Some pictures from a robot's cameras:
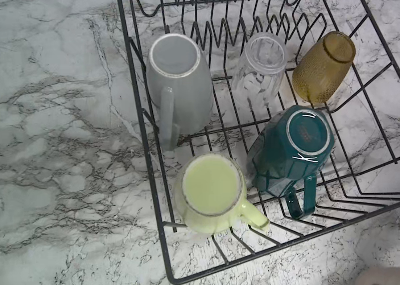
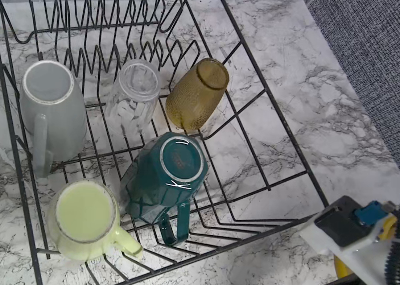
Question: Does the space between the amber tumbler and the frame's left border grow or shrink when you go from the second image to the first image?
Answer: grow

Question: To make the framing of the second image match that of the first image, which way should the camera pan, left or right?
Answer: left

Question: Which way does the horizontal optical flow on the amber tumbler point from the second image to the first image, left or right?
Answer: right

